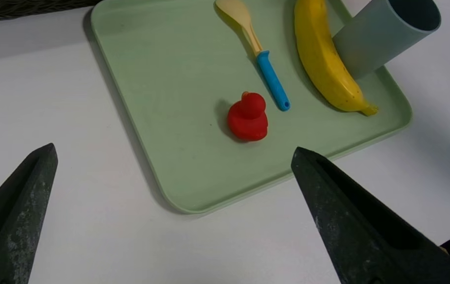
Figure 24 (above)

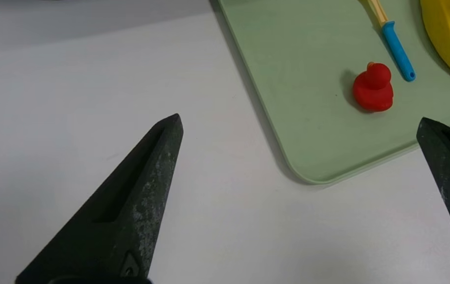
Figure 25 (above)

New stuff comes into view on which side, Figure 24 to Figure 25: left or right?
Left.
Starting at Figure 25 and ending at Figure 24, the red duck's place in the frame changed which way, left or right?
Left.
